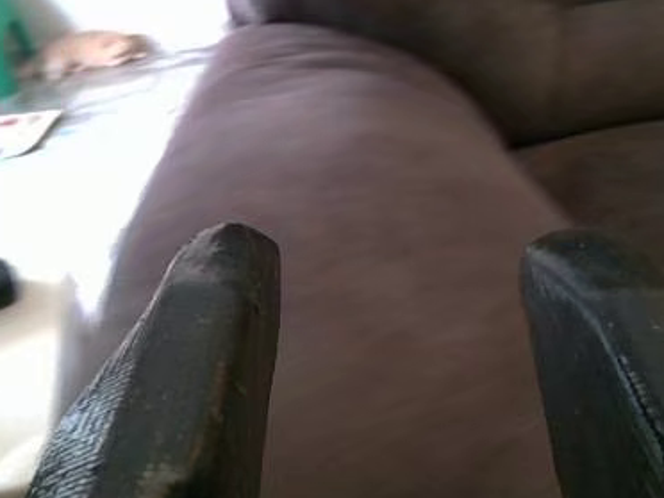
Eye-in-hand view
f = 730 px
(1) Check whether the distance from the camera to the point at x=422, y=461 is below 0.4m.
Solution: Yes
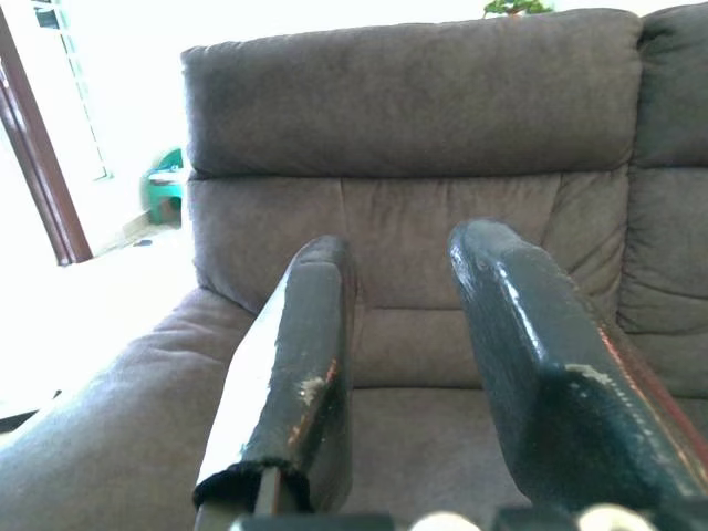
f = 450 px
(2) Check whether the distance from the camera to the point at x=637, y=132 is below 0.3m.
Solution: No
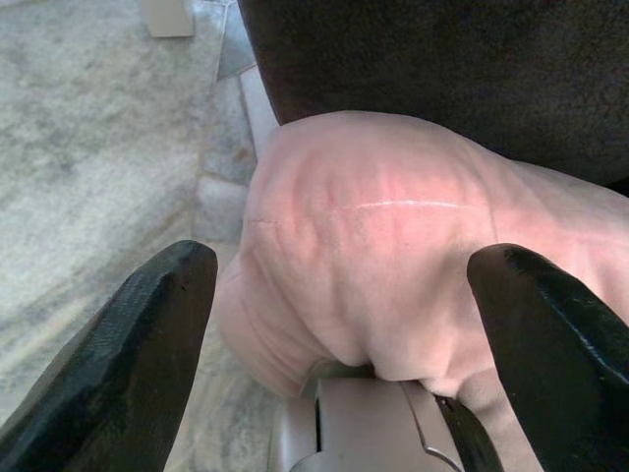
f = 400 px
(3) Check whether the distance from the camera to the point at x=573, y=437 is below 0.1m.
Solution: Yes
